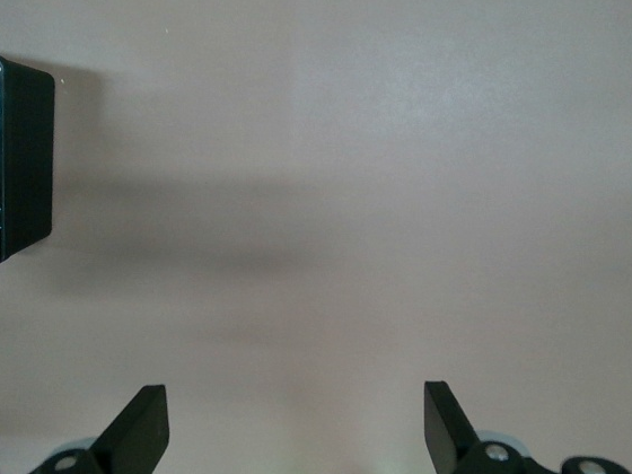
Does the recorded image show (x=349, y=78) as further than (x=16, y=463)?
No

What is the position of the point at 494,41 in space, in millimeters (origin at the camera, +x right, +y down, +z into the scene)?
(219, -240, 523)

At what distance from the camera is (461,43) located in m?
0.527

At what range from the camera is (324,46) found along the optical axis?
53.8 centimetres

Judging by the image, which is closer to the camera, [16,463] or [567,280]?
[567,280]

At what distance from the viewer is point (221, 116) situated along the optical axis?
567 mm

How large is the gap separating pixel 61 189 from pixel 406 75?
488mm

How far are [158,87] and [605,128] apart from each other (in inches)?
22.53

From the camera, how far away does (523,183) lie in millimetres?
561

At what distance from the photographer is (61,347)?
66.4cm

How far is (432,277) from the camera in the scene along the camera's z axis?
0.599m

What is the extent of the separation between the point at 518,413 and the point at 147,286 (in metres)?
0.575

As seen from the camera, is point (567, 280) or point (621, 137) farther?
point (567, 280)

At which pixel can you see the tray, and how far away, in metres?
(12, 169), 0.511 metres

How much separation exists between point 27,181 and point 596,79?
71.4 centimetres

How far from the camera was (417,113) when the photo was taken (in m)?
0.550

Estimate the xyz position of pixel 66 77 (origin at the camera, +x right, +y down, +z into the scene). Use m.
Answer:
(-0.325, -0.208, 0.567)

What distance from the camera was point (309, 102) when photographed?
55.5 cm
